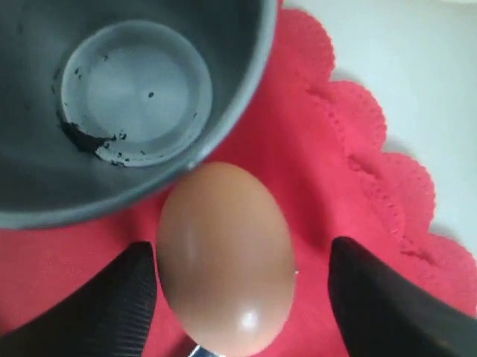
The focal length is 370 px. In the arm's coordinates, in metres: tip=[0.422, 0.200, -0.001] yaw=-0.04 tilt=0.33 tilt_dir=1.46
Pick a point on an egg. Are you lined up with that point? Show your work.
Egg: at (223, 253)
Where the gripper would land: (241, 266)
Offset right in the image ≈ -0.006 m
Offset up in the image ≈ 0.011 m
Image right, in the arm's axes = (cos(yaw), sin(yaw)) = (cos(-0.04), sin(-0.04)) = (0.999, -0.040)
Image up, in the arm's axes = (-sin(yaw), cos(yaw)) = (0.040, 0.999)
Move = offset right × image right + offset up × image up = -0.006 × (0.999, -0.040) + 0.011 × (0.040, 0.999) = (-0.006, 0.011) m
Goal = tip + move = (0.422, 0.200) + (-0.006, 0.011) = (0.416, 0.211) m
Length of the move = √((-0.006)² + 0.011²) = 0.013 m
Lined up (within 0.02 m)? 0.013 < 0.02, so yes
